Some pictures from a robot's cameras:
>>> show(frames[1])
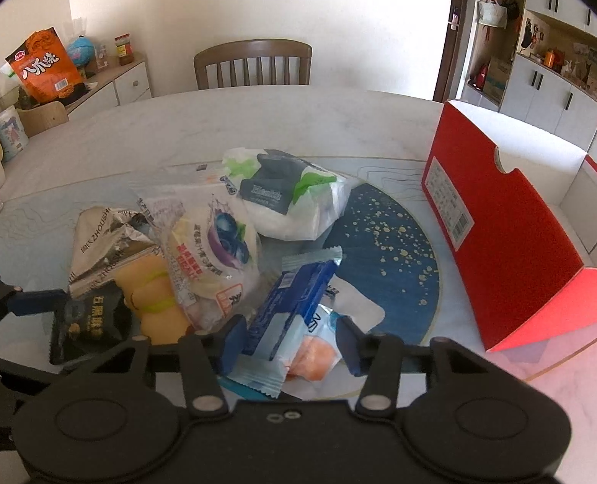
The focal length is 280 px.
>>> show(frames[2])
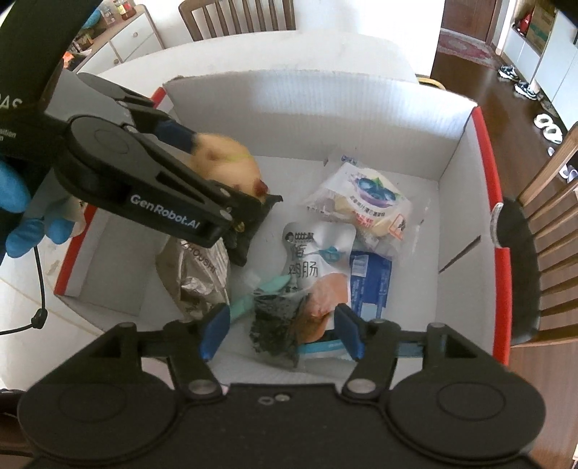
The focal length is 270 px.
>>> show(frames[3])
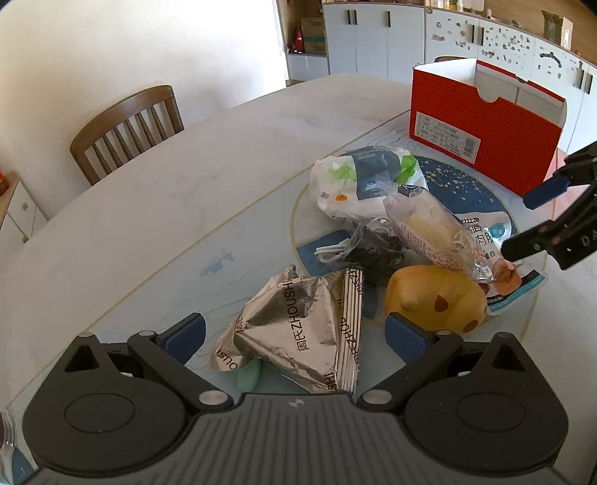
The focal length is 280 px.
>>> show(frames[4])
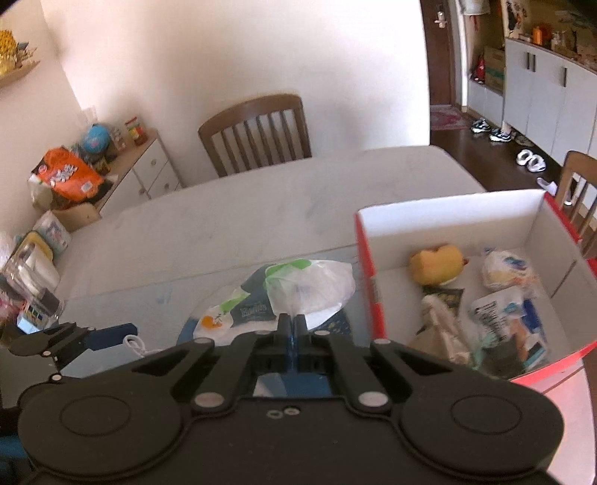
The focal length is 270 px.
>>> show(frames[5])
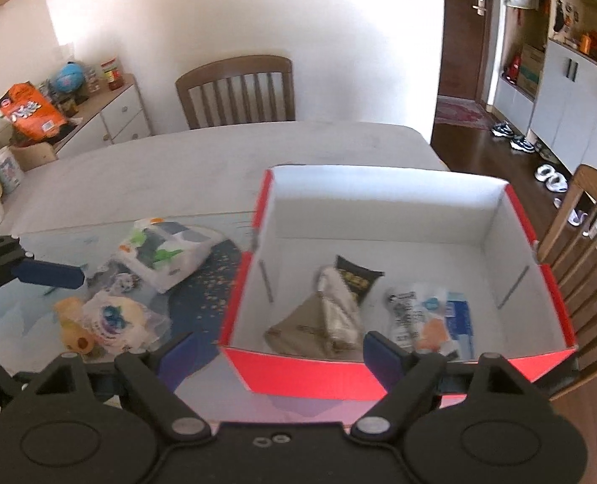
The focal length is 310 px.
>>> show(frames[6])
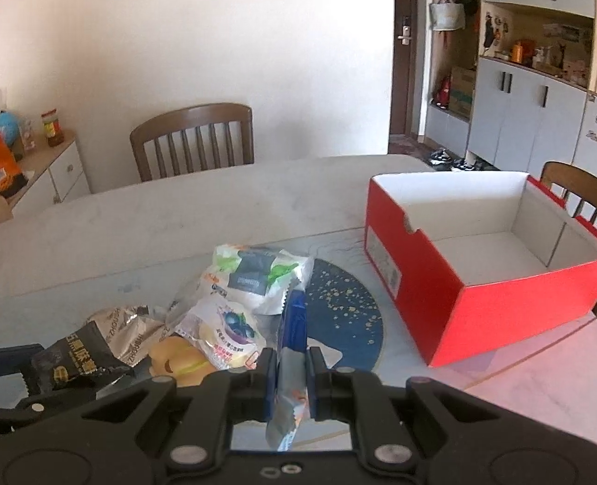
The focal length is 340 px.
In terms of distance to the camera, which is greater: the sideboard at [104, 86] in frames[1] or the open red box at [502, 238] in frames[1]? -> The sideboard is deeper.
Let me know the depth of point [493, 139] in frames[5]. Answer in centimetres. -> Maybe 209.5 centimetres.
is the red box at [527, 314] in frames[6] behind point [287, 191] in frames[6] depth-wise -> no
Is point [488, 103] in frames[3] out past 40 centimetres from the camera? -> no
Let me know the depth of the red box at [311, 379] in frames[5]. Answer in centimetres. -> Maybe 21.4 centimetres.
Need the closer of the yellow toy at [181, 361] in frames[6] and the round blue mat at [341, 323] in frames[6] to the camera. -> That's the yellow toy.
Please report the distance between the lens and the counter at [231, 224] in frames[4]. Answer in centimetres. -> About 51.7 centimetres.
